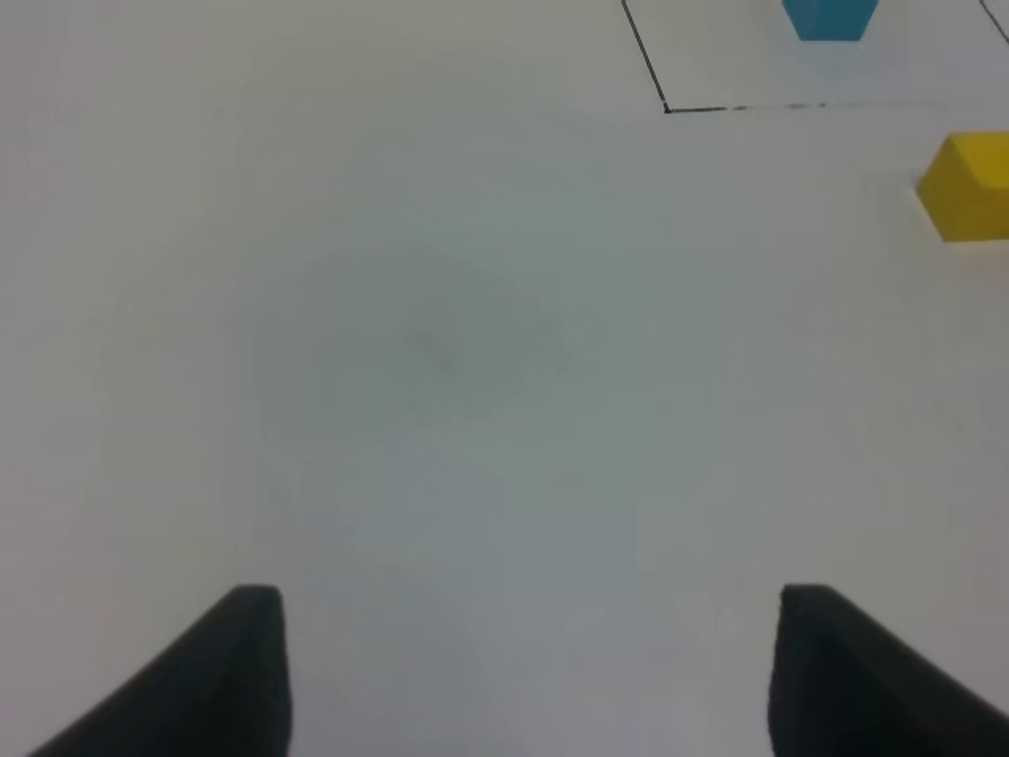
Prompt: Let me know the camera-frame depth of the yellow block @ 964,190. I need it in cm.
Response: 46.9 centimetres

